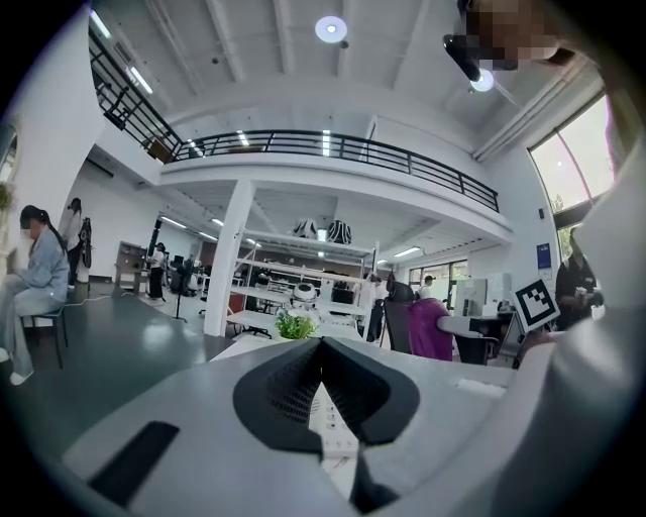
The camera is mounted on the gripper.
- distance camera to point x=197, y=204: 134.3 in
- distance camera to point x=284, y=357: 2.9 in
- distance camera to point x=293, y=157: 78.9 in
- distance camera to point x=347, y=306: 88.5 in
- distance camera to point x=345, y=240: 82.2 in
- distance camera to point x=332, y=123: 114.9 in
